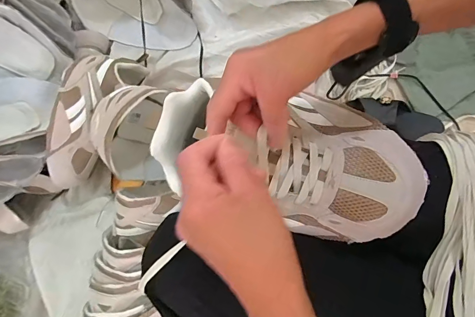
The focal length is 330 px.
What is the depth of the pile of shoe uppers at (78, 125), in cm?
61.5
